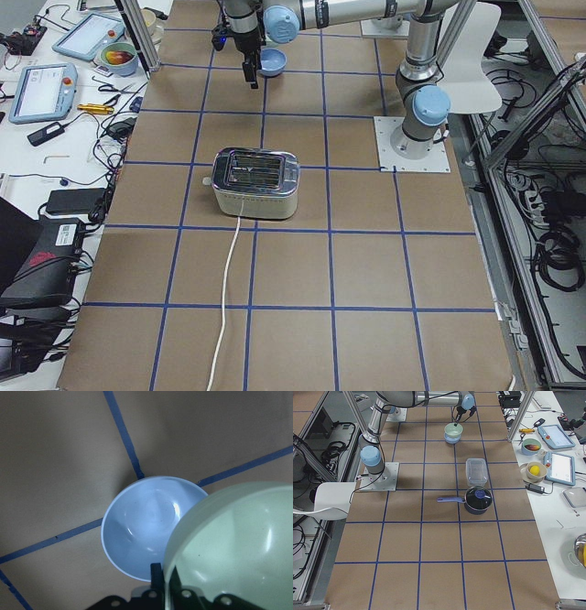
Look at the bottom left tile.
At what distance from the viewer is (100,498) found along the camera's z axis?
10.61 inches

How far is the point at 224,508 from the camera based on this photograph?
132mm

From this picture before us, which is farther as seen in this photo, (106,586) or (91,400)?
(106,586)

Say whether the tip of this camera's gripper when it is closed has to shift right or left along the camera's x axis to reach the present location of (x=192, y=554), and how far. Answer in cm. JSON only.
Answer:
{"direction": "right", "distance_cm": 2.8}

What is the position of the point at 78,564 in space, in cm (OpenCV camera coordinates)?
(-9.9, 9.1, 30.2)

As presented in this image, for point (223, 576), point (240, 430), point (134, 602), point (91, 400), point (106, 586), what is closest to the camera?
point (134, 602)

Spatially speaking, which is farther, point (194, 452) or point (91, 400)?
point (194, 452)

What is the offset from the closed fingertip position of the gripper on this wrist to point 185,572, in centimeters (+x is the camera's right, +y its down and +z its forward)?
(2.2, 0.6, 2.8)

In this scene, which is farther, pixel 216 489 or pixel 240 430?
pixel 216 489

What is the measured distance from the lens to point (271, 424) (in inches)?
10.06

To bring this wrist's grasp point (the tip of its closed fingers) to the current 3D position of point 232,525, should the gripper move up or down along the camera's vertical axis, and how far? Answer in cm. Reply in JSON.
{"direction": "up", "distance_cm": 3.6}

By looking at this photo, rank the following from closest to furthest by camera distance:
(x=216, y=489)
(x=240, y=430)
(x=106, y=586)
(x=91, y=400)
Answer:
(x=91, y=400) < (x=240, y=430) < (x=216, y=489) < (x=106, y=586)

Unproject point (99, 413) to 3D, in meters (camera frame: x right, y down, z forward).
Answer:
(-0.053, -0.096, 0.233)

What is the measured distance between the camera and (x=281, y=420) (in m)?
0.255

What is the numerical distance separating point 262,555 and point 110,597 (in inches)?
5.70

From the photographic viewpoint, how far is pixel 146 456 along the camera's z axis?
0.837 ft

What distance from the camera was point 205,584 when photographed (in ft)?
0.636

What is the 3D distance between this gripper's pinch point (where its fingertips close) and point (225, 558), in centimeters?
7.0

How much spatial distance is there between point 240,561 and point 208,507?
3.23 inches

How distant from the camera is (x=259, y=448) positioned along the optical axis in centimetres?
26.5

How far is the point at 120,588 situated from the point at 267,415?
309 mm

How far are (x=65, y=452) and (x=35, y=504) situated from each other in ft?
0.257

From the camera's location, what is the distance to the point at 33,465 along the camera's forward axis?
0.247 m

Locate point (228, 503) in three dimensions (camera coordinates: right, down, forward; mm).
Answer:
(51, 2, 134)

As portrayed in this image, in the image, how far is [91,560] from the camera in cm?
30.2

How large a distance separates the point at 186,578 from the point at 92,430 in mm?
183

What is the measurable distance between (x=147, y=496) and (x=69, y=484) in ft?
0.314
